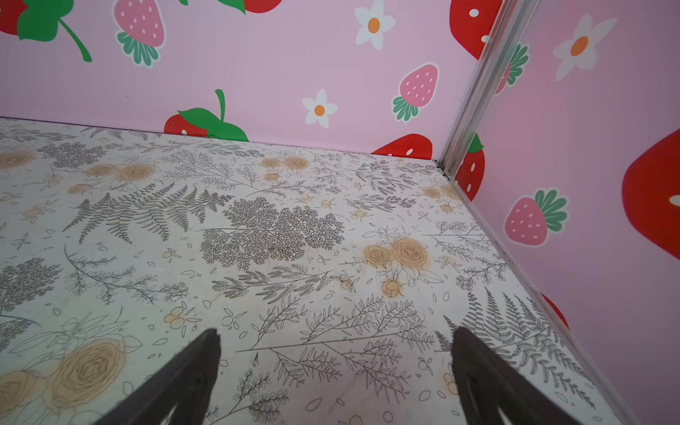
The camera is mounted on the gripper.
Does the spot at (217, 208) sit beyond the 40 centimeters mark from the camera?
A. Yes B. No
B
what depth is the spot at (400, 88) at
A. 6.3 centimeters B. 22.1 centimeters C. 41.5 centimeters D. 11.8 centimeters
C
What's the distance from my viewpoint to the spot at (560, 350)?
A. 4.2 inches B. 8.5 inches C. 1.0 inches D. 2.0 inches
B
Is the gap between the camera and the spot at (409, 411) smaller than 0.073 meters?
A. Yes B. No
B
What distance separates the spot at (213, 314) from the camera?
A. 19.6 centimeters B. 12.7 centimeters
A
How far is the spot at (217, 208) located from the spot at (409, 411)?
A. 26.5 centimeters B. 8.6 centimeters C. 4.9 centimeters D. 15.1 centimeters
A
